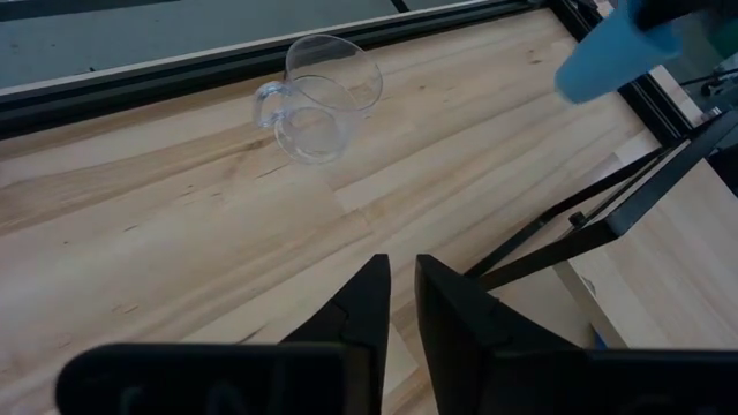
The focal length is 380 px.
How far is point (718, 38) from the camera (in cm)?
311.2
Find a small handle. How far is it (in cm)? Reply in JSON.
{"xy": [272, 88], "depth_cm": 25.5}
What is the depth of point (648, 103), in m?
0.56
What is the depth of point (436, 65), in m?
0.44
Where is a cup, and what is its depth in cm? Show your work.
Pixel: (334, 78)
Opposite edges: (281, 146), (356, 47)
Size in the image = √((356 − 281)² + (146 − 47)²) = 124 px
True size ≈ 10.5 cm
Distance = focal length × true size / size in the image = 380 × 10.5 / 124 = 32.2 cm
